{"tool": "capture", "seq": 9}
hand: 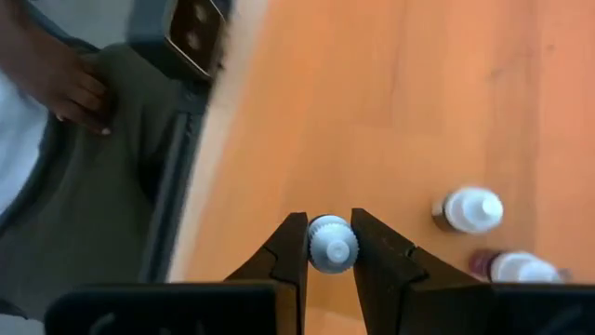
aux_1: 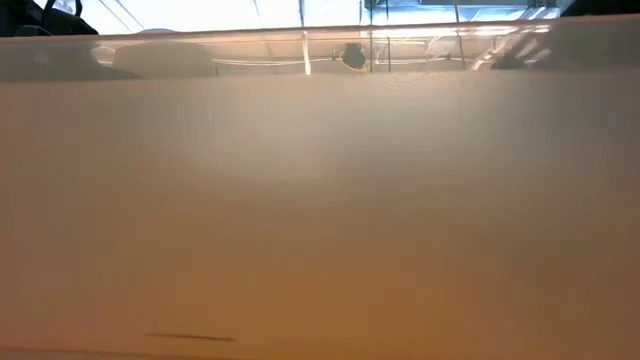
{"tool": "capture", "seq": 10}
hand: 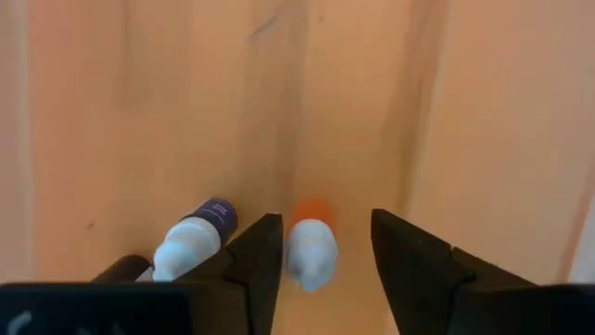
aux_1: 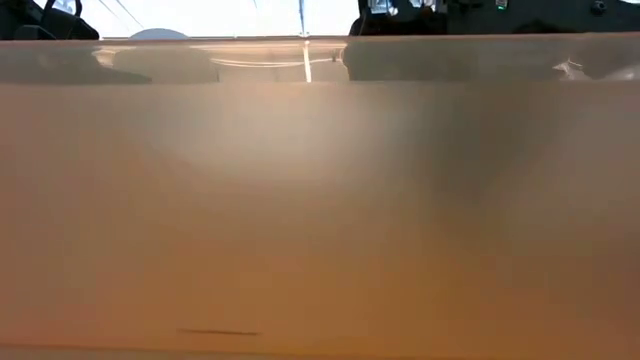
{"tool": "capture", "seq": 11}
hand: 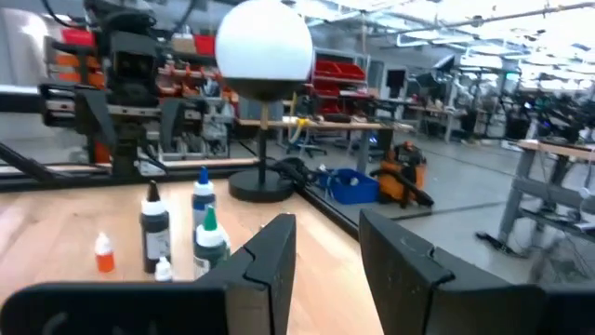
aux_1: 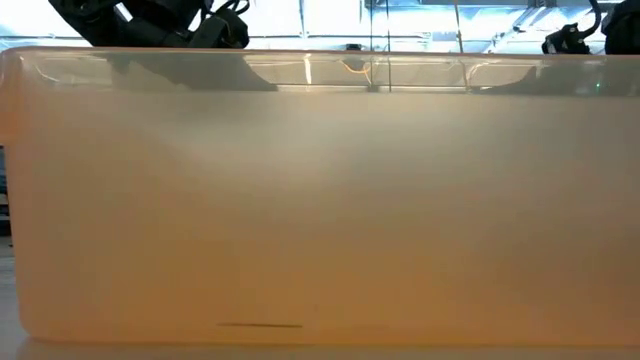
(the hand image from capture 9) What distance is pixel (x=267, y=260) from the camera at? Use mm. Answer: 67
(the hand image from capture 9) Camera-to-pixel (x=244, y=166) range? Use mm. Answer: 168
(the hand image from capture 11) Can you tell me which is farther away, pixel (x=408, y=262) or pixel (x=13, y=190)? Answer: pixel (x=13, y=190)
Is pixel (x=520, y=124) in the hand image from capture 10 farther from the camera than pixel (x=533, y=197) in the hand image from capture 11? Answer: no
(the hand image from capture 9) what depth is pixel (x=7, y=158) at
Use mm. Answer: 348
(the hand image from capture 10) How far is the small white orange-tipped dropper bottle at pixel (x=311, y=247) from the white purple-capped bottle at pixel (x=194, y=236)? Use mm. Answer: 37
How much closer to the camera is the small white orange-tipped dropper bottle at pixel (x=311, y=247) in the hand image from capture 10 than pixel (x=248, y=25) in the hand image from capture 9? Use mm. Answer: 100
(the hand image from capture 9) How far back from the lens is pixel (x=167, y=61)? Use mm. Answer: 156
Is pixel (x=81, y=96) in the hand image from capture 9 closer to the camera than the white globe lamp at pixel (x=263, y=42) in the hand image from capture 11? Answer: yes
